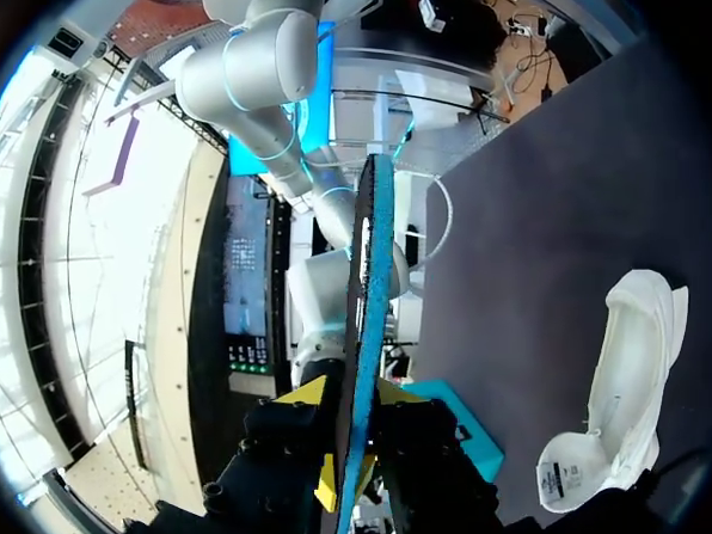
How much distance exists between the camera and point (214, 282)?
5.62m

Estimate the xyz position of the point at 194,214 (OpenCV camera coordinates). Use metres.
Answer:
(-3.747, -1.274, 4.929)

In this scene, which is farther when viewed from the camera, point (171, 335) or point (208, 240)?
point (208, 240)

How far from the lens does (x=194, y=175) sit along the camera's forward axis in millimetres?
4732

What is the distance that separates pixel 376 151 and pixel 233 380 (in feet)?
22.39

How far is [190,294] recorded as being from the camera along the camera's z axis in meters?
4.77

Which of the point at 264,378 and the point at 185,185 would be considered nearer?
the point at 185,185

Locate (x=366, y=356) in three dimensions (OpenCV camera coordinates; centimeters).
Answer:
(0.3, 2.6, 7.1)

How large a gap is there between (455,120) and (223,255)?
235.96 inches

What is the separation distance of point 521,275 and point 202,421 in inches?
269.63

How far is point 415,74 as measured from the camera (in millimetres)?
1475

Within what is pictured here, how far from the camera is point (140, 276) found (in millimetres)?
3819

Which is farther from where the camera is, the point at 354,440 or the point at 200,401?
the point at 200,401

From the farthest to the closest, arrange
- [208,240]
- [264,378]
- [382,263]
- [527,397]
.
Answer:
[264,378]
[208,240]
[527,397]
[382,263]

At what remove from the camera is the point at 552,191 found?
0.30 m

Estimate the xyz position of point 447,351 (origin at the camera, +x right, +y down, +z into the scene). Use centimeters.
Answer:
(27.5, 25.1, 69.3)

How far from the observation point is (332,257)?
35.6cm

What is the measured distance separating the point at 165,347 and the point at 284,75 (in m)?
6.11

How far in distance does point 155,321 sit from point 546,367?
6257 millimetres

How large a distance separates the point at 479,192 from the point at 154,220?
18.756 feet

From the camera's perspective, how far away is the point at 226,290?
5.93m

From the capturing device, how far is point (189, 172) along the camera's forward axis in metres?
4.57

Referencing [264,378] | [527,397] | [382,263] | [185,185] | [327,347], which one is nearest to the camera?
[382,263]
